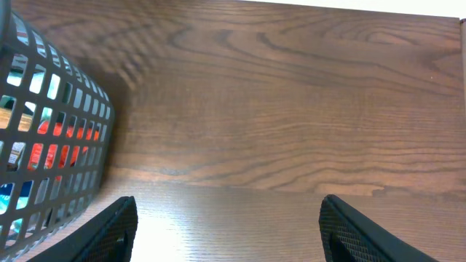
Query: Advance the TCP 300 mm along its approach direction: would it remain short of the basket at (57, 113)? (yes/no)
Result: No.
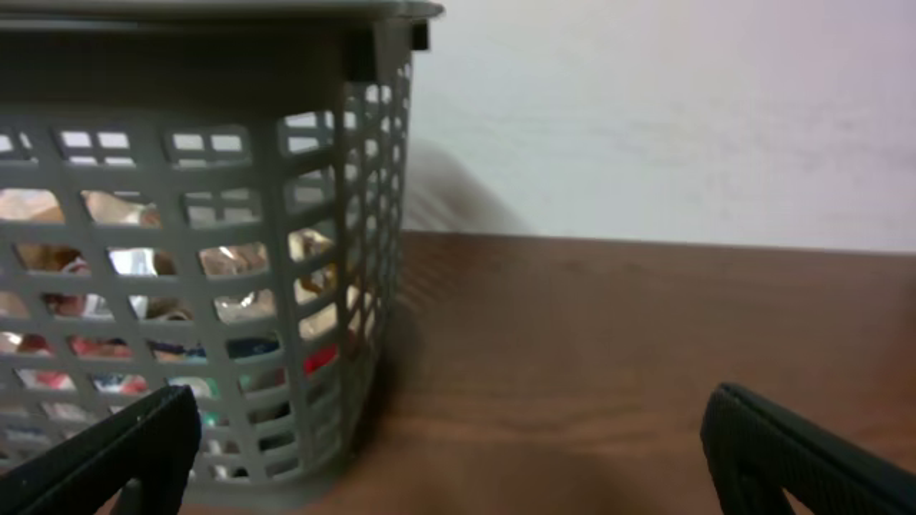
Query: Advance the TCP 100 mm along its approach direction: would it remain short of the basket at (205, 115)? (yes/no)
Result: No.
